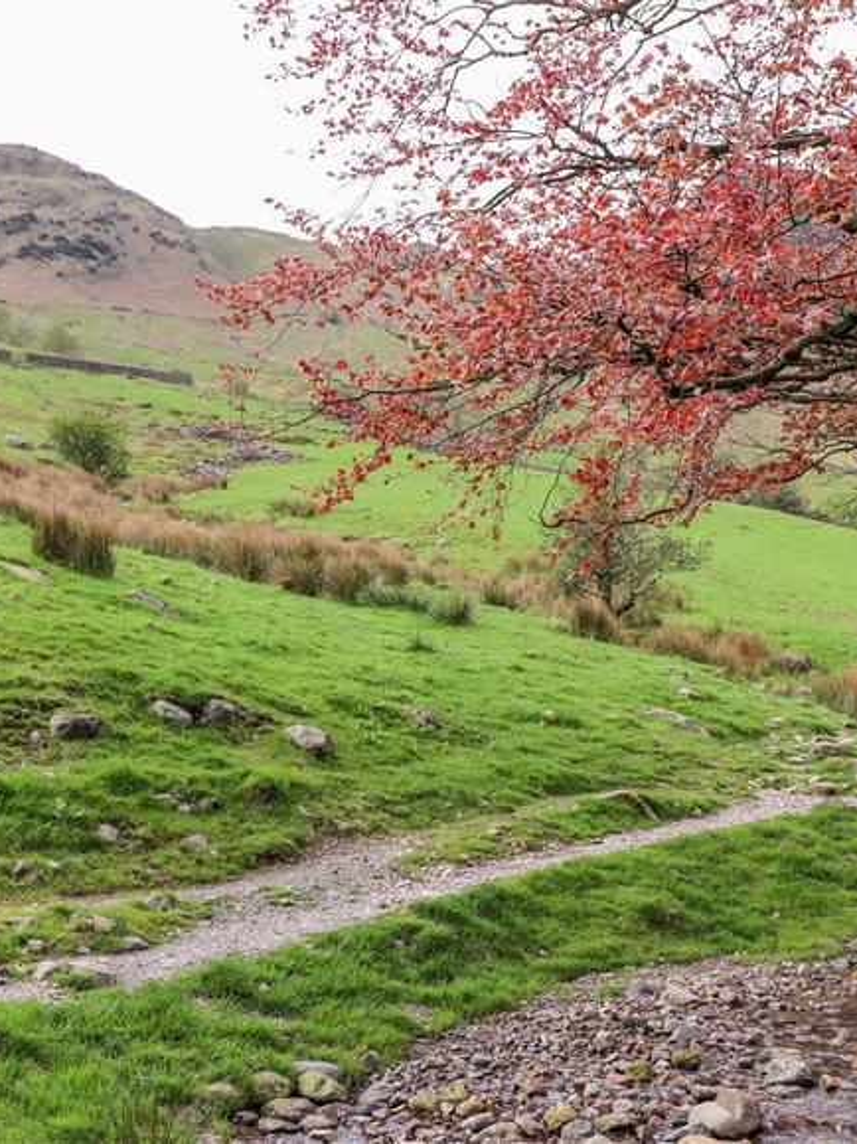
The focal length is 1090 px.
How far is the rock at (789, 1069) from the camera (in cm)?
759.4
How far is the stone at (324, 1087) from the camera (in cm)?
718.4
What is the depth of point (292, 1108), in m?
6.918
